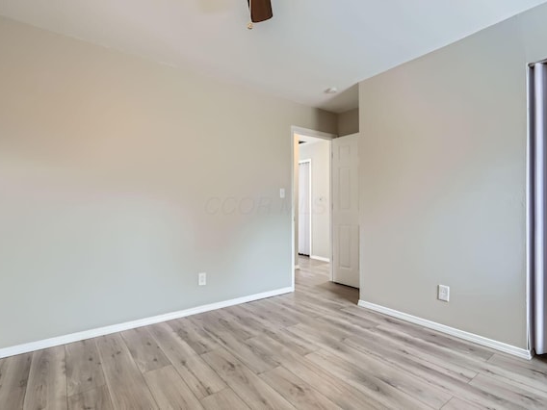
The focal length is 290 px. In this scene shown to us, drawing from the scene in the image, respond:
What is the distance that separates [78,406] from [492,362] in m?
2.66

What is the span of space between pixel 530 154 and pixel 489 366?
5.00 feet

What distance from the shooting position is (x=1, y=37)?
6.77 feet

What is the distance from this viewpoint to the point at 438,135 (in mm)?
2605

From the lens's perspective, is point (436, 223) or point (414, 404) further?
point (436, 223)

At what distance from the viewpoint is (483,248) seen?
2.36 metres

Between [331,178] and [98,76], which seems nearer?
[98,76]

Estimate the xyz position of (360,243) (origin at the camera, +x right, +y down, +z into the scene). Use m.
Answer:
(0.96, 0.42, 3.27)

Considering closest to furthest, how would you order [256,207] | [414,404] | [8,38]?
[414,404] → [8,38] → [256,207]

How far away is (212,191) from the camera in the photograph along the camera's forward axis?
3.11 metres

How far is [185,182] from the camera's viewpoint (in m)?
2.92

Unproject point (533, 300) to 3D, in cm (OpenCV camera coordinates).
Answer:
(189, 70, 218)

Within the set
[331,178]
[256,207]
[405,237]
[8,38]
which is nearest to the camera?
[8,38]

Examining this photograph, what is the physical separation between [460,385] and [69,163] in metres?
3.20

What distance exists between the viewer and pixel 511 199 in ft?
7.24

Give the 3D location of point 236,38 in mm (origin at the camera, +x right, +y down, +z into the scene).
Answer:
(-306, -1357, 2366)

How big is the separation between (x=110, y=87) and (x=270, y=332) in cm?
257

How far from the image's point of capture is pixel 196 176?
9.86 feet

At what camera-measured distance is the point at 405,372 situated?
194cm

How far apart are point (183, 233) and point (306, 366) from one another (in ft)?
5.48

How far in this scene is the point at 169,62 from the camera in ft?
9.02

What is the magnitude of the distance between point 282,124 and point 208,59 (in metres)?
1.30

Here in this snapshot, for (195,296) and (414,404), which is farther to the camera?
(195,296)
